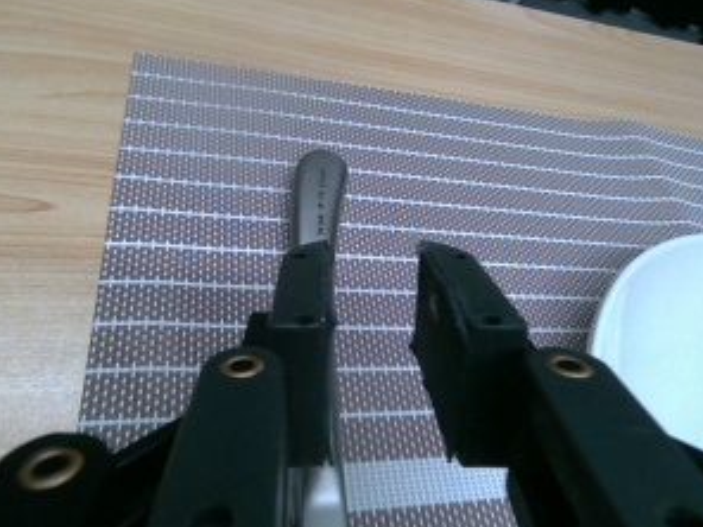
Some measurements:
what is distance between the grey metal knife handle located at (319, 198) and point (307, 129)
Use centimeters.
4 centimeters.

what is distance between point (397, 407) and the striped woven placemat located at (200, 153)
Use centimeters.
10 centimeters.

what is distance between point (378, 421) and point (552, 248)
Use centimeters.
10 centimeters.

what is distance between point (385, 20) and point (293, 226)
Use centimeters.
15 centimeters.

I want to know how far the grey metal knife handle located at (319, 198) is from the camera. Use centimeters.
17 centimeters.

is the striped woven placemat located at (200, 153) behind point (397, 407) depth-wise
Yes.

